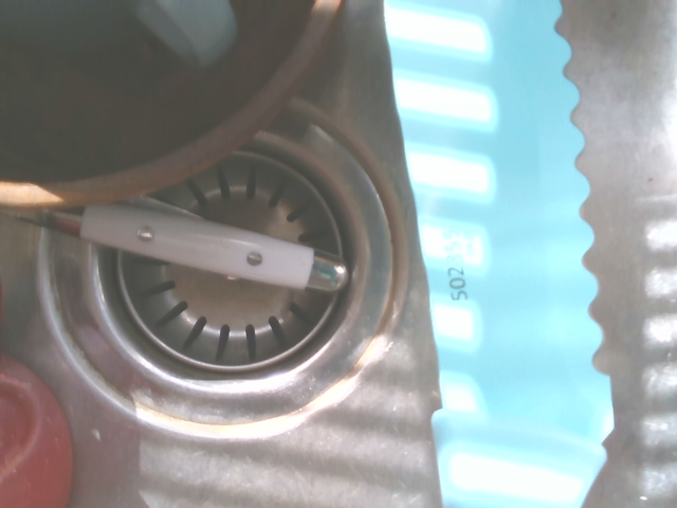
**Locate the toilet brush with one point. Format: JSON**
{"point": null}

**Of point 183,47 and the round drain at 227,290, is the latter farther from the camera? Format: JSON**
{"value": true}

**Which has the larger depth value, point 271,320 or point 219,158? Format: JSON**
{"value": "point 271,320"}

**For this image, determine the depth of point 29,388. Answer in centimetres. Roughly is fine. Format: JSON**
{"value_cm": 19}

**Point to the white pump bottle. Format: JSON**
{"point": null}

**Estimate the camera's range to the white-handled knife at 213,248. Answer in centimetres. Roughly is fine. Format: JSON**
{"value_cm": 20}

